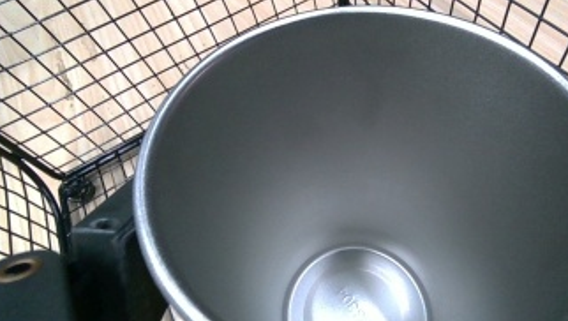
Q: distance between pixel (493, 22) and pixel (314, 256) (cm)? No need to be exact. ~21 cm
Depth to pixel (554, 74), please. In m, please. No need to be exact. ~0.07 m
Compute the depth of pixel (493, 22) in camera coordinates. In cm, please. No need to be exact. ~24 cm
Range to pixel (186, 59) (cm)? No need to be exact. ~28 cm
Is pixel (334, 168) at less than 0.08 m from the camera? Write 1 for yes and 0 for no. 0
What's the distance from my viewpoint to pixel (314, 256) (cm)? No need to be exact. ~13 cm
